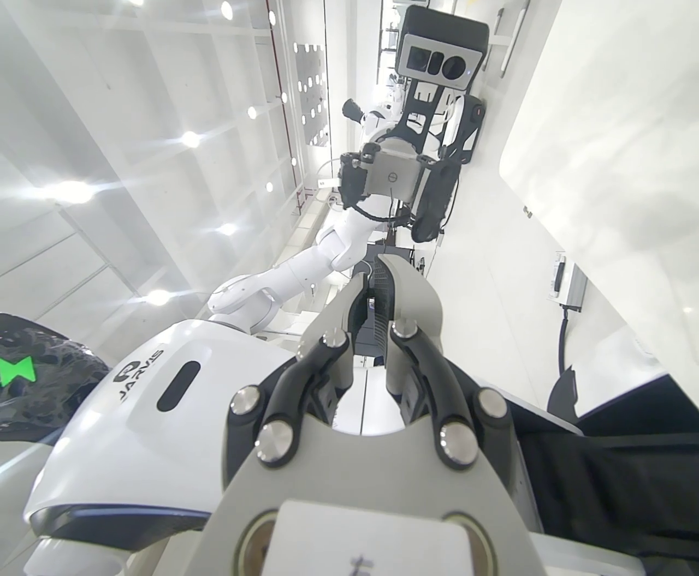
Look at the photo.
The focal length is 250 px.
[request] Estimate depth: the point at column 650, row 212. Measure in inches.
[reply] about 9.4 in
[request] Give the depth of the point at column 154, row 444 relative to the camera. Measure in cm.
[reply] about 29.6 cm
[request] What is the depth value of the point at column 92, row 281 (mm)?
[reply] about 3748 mm
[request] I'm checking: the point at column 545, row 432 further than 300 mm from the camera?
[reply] yes
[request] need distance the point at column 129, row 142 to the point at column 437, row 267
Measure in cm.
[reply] about 515.5 cm
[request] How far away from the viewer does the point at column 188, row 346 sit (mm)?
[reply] about 378 mm
